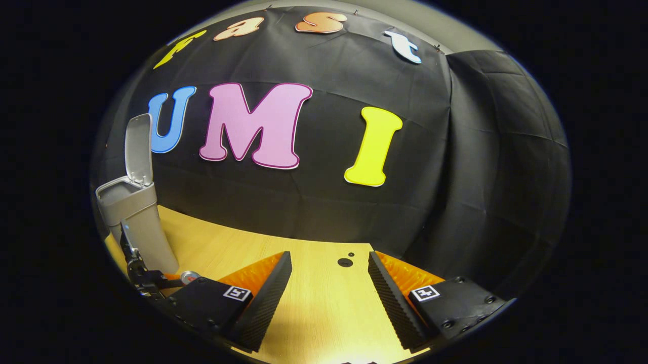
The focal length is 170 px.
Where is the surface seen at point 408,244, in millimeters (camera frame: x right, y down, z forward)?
(456, 368, 758)

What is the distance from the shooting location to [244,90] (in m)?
0.378

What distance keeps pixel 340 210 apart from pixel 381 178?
20.9 centimetres

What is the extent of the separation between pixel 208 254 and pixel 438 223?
0.947 metres

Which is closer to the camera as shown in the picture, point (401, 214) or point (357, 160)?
point (357, 160)

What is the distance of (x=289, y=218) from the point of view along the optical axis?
0.592 meters

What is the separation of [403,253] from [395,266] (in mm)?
861

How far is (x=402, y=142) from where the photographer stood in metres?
0.543

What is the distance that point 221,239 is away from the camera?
1.593 ft

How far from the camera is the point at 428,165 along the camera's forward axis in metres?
0.600

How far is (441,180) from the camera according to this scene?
0.639 m

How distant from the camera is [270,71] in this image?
14.69 inches

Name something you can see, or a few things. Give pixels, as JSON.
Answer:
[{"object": "bin", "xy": [134, 222]}]

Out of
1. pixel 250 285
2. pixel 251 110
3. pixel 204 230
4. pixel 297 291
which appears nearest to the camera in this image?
pixel 250 285

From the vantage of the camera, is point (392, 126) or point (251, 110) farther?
point (392, 126)

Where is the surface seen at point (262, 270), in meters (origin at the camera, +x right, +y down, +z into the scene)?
(-0.049, 0.073, 0.101)

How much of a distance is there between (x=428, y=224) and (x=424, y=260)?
0.215m

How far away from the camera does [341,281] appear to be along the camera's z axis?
1.357 ft
